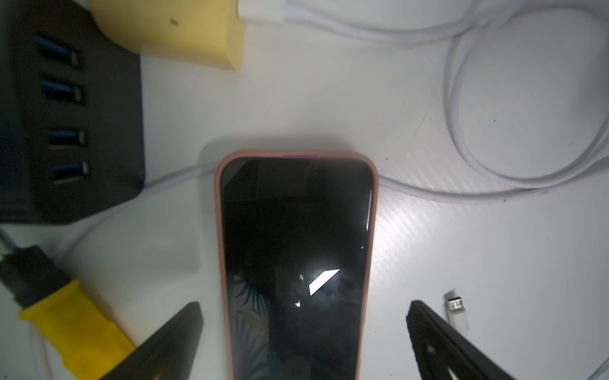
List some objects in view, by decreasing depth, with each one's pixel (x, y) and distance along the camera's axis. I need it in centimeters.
1. small white USB connector: [458, 318]; 13.4 cm
2. smartphone with pink case: [295, 229]; 10.0 cm
3. yellow plug adapter: [210, 33]; 7.0 cm

